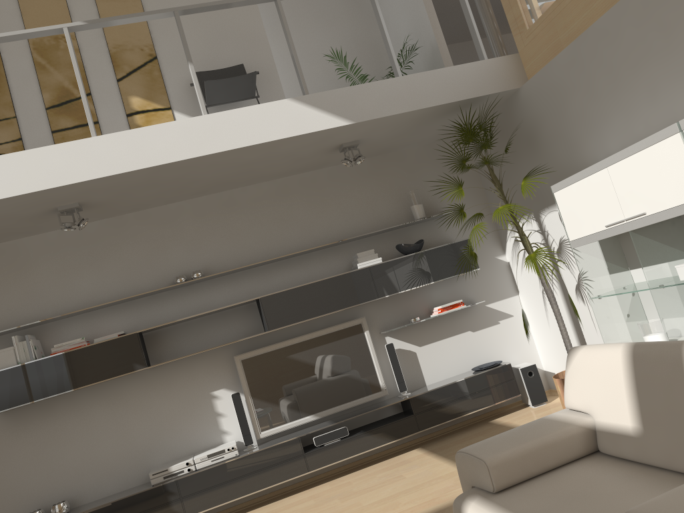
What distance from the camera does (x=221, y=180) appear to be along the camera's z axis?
5055mm

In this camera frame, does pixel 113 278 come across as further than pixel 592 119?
Yes

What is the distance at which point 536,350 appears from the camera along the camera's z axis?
5813mm

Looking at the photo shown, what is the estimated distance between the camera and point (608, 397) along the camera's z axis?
240 centimetres

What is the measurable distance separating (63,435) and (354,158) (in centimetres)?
330

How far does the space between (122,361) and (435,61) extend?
4328 mm

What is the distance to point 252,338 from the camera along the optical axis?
524 centimetres

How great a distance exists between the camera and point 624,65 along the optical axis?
3.88 meters

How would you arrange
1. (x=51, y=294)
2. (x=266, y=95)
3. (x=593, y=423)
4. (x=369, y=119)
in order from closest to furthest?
(x=593, y=423) → (x=369, y=119) → (x=51, y=294) → (x=266, y=95)

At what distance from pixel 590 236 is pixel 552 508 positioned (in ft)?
7.82

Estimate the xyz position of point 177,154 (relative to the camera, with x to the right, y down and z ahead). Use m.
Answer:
(-1.19, -0.73, 4.27)

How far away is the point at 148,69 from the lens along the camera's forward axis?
17.9ft

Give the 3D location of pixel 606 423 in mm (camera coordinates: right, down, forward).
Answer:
(1072, 676, 2403)

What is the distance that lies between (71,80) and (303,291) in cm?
280

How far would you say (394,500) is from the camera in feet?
13.2

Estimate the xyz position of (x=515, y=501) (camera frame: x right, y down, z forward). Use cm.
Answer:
(66, 93, 225)

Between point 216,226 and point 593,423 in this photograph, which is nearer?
point 593,423

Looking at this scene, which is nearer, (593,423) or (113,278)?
(593,423)

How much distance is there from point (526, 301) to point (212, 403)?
3103mm

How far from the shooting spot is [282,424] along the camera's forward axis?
16.7 ft

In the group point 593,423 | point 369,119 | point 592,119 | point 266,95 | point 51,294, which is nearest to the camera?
point 593,423

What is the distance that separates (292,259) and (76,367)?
1995 millimetres

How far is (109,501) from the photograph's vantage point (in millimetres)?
4525
